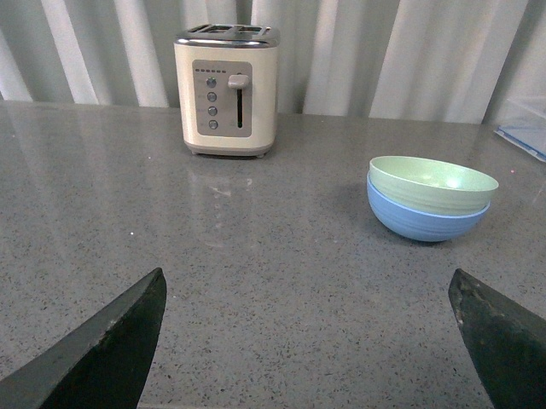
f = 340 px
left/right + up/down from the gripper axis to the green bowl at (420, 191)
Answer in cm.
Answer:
In the end effector's frame, pointing the fingers straight at the green bowl at (420, 191) calls for a shift of 13.7 cm to the right and 8.3 cm down.
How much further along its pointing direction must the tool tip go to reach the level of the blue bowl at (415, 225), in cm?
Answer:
The gripper's remaining advance to be level with the blue bowl at (415, 225) is 21.9 cm.
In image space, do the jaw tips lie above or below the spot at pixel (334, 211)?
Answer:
The jaw tips appear below the spot at pixel (334, 211) in the picture.
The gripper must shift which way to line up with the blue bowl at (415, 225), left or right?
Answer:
The lateral correction needed for the blue bowl at (415, 225) is to the right.
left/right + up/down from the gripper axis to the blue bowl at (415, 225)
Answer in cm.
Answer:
To center the blue bowl at (415, 225) on the tool axis, the gripper moves 14.0 cm to the right and 12.1 cm down.
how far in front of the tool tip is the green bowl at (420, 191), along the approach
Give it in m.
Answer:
To be level with the green bowl at (420, 191), the gripper must still advance 0.222 m.
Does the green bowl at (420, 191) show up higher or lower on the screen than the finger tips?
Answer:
The green bowl at (420, 191) is higher in the camera image.
